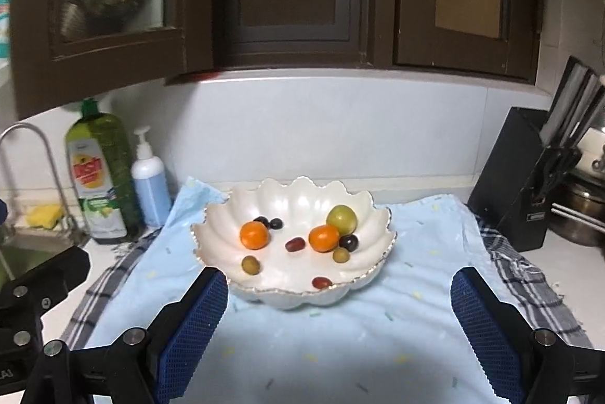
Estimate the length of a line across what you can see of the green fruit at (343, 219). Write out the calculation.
Physical span ≈ 4.8 cm
Edge pixels: (331, 209), (355, 229)
Span in the image = √((355 - 331)² + (229 - 209)²) = 31 px
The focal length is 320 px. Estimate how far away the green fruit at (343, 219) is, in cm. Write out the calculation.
Depth = focal length · physical span / span in the image = 320 · 4.8 / 31 = 49.5 cm
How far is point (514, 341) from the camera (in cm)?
7.0
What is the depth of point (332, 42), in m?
0.63
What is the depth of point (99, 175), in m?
0.40
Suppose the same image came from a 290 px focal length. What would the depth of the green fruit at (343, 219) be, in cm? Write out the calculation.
Depth = focal length · physical span / span in the image = 290 · 4.8 / 31 = 44.9 cm
